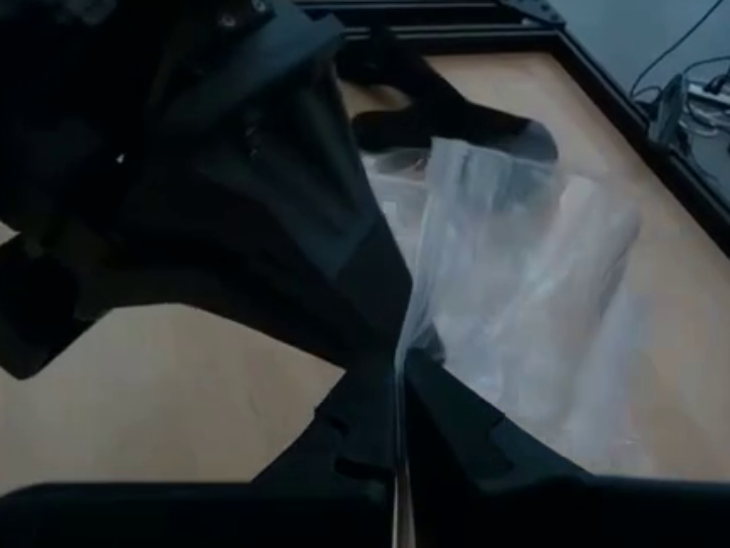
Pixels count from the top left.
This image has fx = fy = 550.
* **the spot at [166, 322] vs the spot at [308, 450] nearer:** the spot at [308, 450]
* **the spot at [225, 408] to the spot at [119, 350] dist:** 70 mm
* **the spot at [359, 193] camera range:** 124 mm
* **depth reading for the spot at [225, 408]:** 295 mm
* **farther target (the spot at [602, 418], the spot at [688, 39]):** the spot at [688, 39]
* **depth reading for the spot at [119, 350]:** 303 mm
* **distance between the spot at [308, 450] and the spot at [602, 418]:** 317 mm
